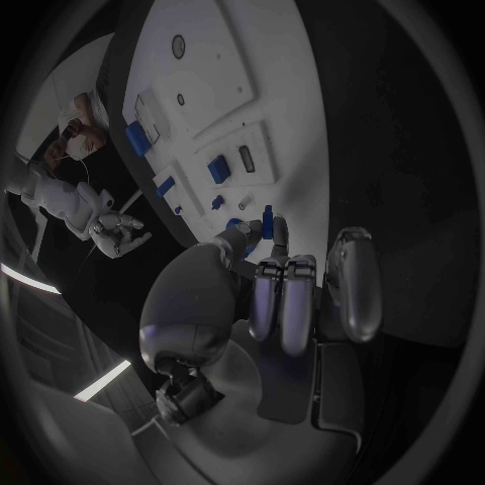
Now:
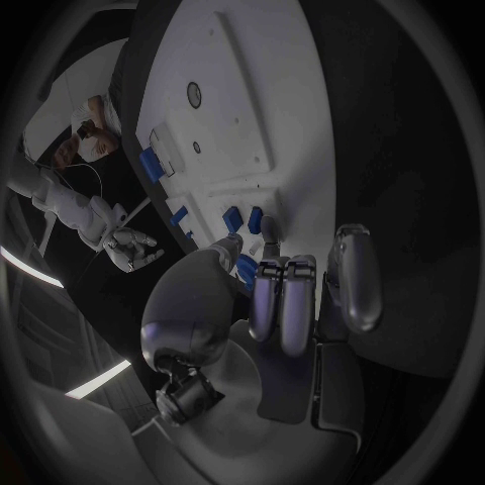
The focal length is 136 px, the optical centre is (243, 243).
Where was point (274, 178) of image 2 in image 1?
[259, 110]
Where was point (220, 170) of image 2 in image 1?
[204, 116]
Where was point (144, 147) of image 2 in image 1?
[130, 122]
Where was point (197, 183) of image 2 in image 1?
[182, 144]
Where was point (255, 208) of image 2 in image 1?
[241, 148]
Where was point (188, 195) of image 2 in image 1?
[174, 162]
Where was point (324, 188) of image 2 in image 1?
[313, 108]
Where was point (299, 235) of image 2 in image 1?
[292, 174]
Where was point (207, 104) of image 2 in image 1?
[190, 50]
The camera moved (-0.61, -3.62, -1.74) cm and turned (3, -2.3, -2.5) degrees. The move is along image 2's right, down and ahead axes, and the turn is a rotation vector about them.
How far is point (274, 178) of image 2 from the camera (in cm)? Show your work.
Match in image 1: (259, 110)
Lens distortion: too large to triangulate
Estimated depth: about 11.3 cm
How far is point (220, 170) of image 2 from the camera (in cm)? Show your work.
Match in image 1: (204, 116)
Lens distortion: too large to triangulate
Estimated depth: about 13.7 cm
